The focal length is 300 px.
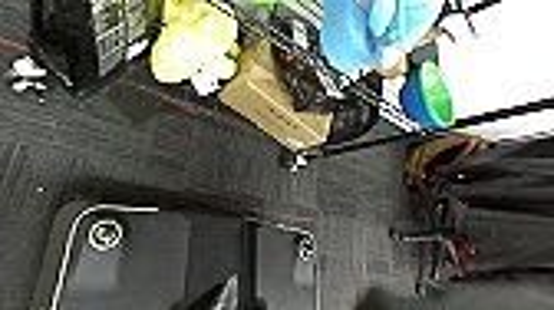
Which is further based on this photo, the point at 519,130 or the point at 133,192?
the point at 519,130

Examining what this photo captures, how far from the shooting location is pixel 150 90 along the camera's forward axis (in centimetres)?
73.5

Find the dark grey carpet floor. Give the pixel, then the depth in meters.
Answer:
[166, 156], 0.941 meters

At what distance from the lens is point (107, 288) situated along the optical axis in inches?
21.33

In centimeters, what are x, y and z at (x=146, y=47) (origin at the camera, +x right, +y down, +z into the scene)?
(-30.6, -28.0, 71.5)

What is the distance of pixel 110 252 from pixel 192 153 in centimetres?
48.5

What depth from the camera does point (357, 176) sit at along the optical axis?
1.562 m

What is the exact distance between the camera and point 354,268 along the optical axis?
1435 mm

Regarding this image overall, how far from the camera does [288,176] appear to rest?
125.7cm

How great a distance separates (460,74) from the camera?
122.4 centimetres

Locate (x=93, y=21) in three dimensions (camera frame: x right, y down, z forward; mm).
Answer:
(-307, -243, 504)

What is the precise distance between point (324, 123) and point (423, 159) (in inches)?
45.73

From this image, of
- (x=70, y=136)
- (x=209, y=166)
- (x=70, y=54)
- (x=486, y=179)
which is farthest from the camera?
(x=486, y=179)

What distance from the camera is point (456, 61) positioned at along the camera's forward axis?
1.151 m

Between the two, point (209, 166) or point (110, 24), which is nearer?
point (110, 24)

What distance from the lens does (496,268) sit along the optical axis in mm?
1268

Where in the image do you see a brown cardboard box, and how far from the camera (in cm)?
(272,103), 79.6 cm

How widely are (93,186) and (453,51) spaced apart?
1.303m

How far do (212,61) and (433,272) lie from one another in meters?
1.744
